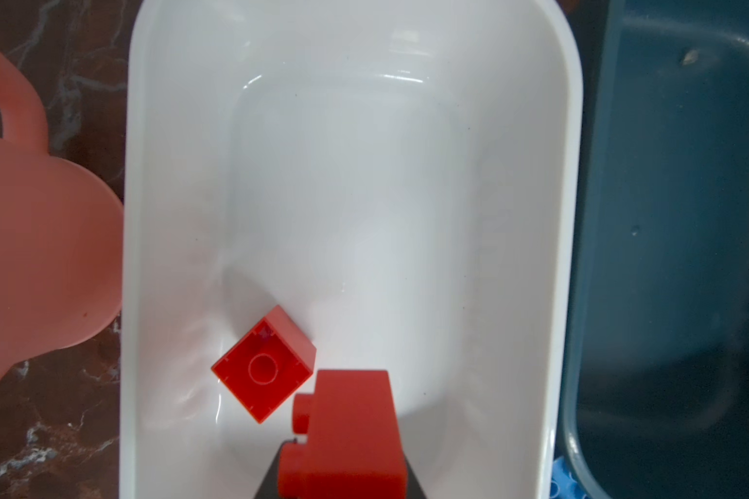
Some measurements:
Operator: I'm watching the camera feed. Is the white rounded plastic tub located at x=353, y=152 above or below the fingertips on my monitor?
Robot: above
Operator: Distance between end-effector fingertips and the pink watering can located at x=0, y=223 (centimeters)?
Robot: 12.7 cm
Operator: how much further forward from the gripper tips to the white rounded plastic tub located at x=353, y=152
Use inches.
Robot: 4.9 in
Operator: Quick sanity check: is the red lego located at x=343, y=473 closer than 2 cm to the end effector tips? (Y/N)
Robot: N
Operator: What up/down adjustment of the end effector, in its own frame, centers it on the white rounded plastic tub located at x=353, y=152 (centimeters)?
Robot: up by 6.3 cm
